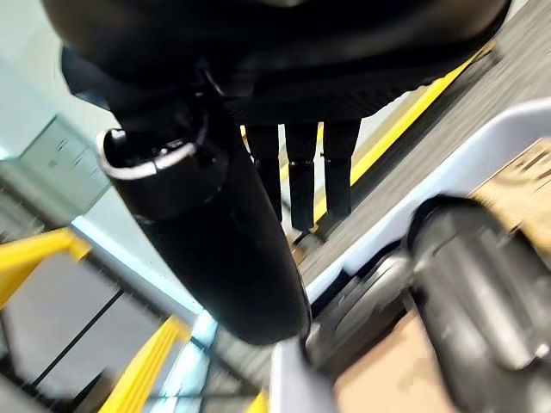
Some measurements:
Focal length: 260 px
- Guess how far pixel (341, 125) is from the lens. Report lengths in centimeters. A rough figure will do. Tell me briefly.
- Relative to the camera, pixel (341, 125) sits at a depth of 11 centimeters.
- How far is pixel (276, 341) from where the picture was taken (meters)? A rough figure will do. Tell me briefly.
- From the lens, pixel (276, 341) is about 0.09 meters away.
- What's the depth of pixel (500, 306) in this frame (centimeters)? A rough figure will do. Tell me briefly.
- From the viewpoint of this photo, pixel (500, 306) is 27 centimeters away.
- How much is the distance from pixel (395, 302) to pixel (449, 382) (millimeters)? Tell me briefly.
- The distance of pixel (395, 302) from pixel (449, 382) is about 126 millimeters.
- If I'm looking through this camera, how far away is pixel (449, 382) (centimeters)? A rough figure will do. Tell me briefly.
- Pixel (449, 382) appears at a camera distance of 26 centimeters.
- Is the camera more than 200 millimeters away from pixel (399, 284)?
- yep
